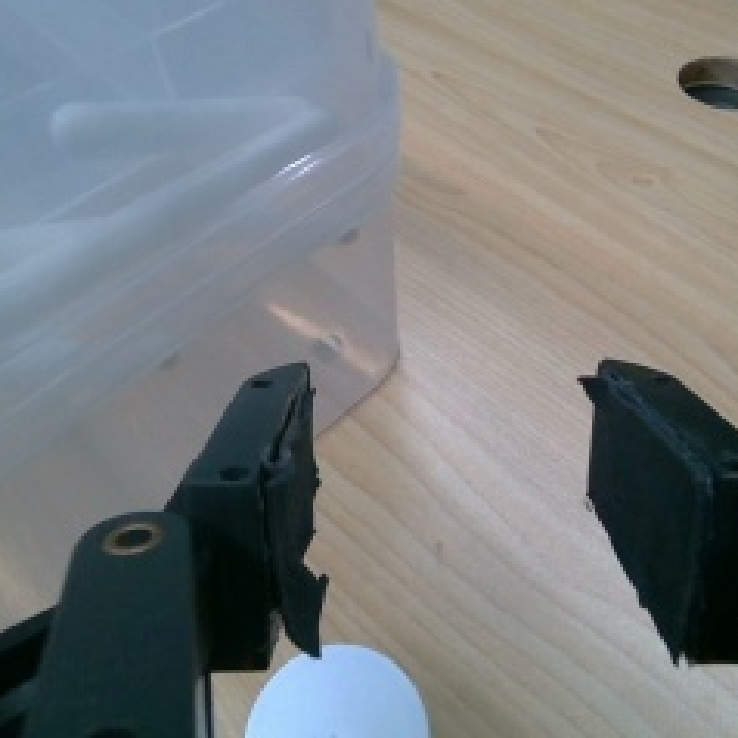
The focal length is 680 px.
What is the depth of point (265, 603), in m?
0.075
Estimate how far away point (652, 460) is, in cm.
8.1
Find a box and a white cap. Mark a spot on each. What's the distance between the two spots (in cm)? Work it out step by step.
Box: pixel (69, 181), depth ~ 13.5 cm
White cap: pixel (342, 696), depth ~ 14.7 cm
Offset in the image plane ~ 12.2 cm
Depth offset = 14.7 - 13.5 = 1.2 cm
Distance = sqrt(offset in the image plane**2 + depth offset**2) = sqrt(12.2**2 + 1.2**2) = 12.3 cm
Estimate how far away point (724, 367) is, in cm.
25.6
